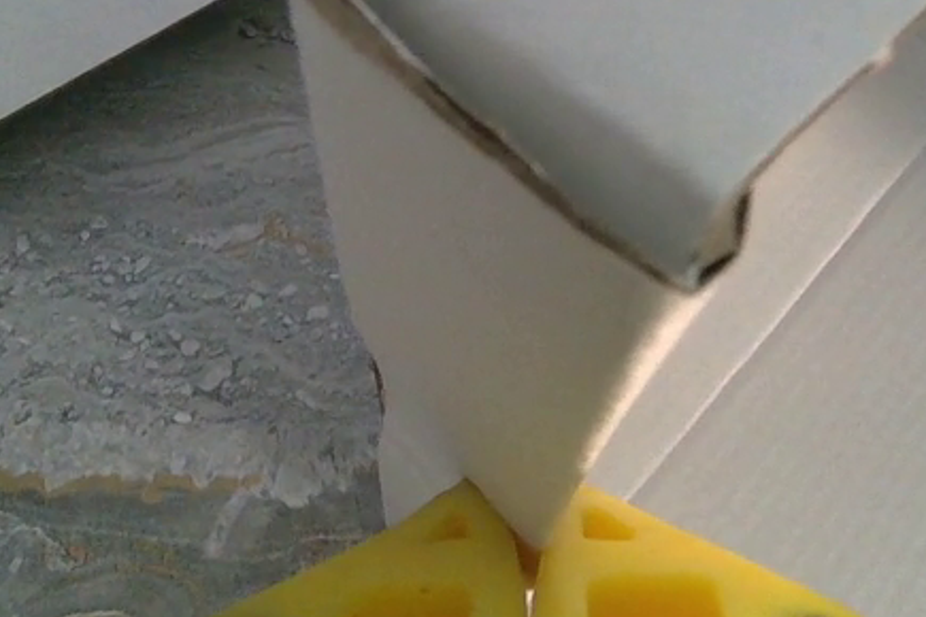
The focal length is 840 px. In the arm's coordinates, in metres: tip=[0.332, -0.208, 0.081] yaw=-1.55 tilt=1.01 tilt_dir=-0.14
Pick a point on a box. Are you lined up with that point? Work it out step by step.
Box: pixel (695, 243)
Spot straight below the gripper: (524, 538)
Error right in the image ≈ -0.006 m, after correcting for the viewing angle (in raw pixels, the point is right of the landing spot)
Error up in the image ≈ 0.004 m
Image right, in the arm's axes = (cos(yaw), sin(yaw)) = (cos(-1.55), sin(-1.55)) = (0.021, -1.000)
Image up, in the arm's axes = (-sin(yaw), cos(yaw)) = (1.000, 0.021)
Move = error right × image right + error up × image up = -0.006 × (0.021, -1.000) + 0.004 × (1.000, 0.021) = (0.004, 0.006) m
New position = tip + move = (0.332, -0.208) + (0.004, 0.006) = (0.336, -0.202) m
Distance to move = √(0.004² + 0.006²) = 0.007 m
Lined up (within 0.02 m)? 0.007 < 0.02, so yes
